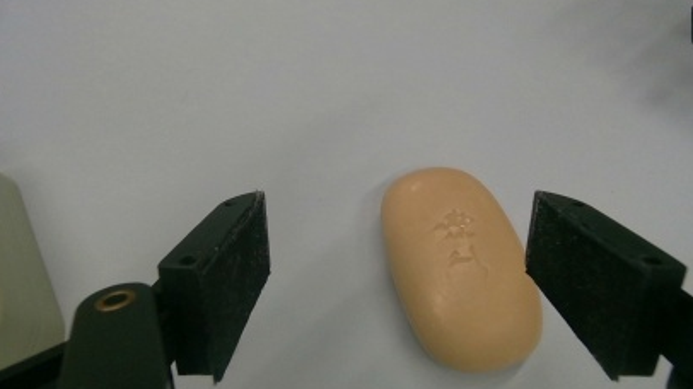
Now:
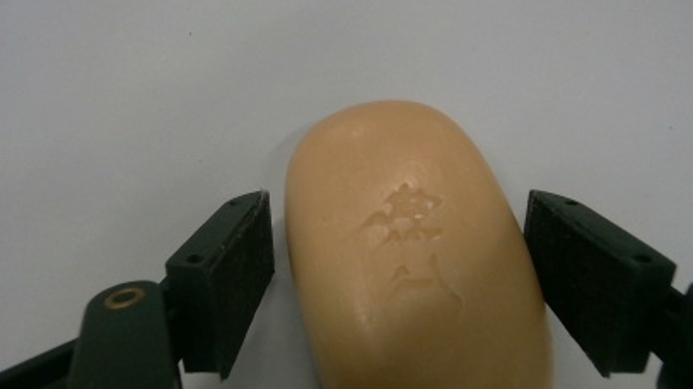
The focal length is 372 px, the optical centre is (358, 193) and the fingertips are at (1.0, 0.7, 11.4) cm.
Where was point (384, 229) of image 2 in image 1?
[444, 231]
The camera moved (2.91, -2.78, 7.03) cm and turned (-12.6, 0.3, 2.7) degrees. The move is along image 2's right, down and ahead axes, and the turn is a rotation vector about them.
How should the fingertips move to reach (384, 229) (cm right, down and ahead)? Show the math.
Same point in image 1: (444, 231)
Lens distortion: small
Corrected for the turn = (444, 231) rotated by (12.6, -0.3, -2.7) degrees = (442, 145)
Shift in y = 145 − 229 = -84 px
Pixels from centre = 145 − 193 = -48 px
Depth = (focal length × move down − pixels from centre × move ahead) ÷ shift = (372 × (-2.78) − (-48) × 7.03) ÷ (-84) = (-1034.16 − (-337.44)) ÷ (-84) = -696.72 ÷ (-84) = 8.3 cm
Right of the camera = (x − centre x) × depth ÷ focal length = (384 − 358) × 8.3 ÷ 372 = 0.6 cm
Down from the camera = (y − centre y) × depth ÷ focal length = (229 − 193) × 8.3 ÷ 372 = 0.8 cm
Offset = (right, down, depth) − fingertips = (0.6, 0.8, 8.3) − (1.0, 0.7, 11.4) = (-0.4, 0.1, -3.1) cm
Between the fingers? maybe
